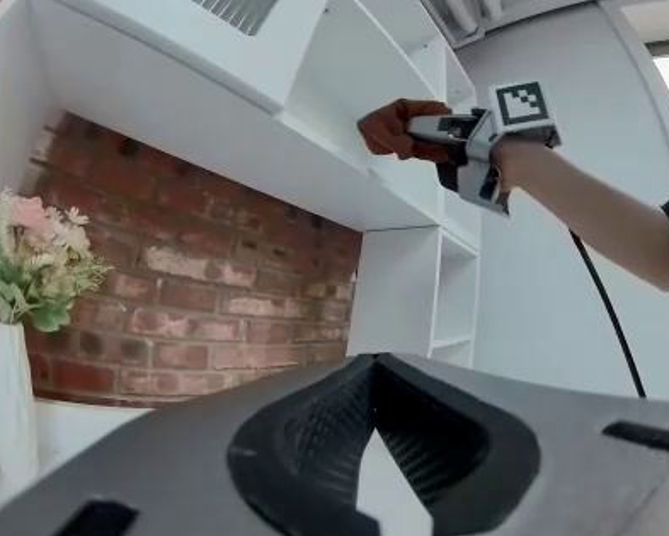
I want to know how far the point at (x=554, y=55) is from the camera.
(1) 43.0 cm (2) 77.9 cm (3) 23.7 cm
2
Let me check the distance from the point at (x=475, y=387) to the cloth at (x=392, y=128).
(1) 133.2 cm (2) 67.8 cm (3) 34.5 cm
3
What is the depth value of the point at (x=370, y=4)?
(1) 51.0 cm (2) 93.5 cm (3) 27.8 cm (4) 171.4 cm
1
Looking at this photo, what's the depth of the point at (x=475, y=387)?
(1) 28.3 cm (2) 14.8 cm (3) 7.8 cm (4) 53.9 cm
3
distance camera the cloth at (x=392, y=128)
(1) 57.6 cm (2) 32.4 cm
2
